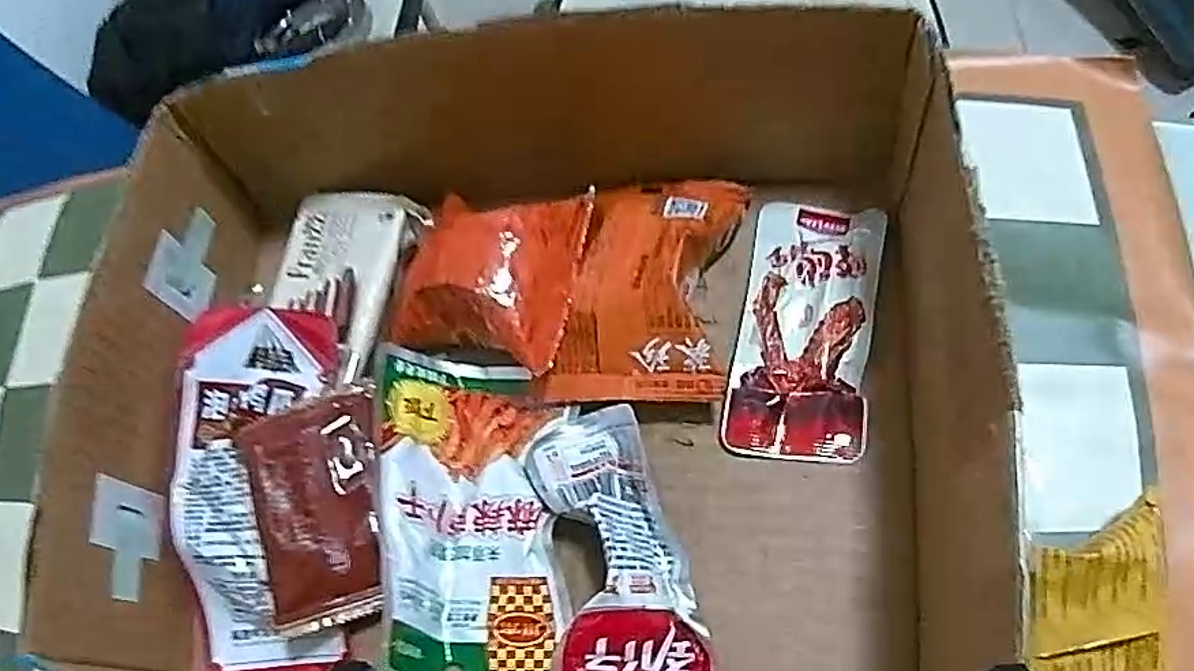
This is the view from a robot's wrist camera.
Point to a red chicken-feet packet, then give the depth in inches.

804,352, 13.3 inches

Locate a red-and-white pouch and estimate the distance from the camera (inches).

225,460, 12.6 inches

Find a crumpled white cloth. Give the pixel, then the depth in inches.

I can't answer that: there isn't a crumpled white cloth in the photo.

distance from camera to the green-and-white packet located at 457,529, in inches? Tell me briefly.

Roughly 13.1 inches.

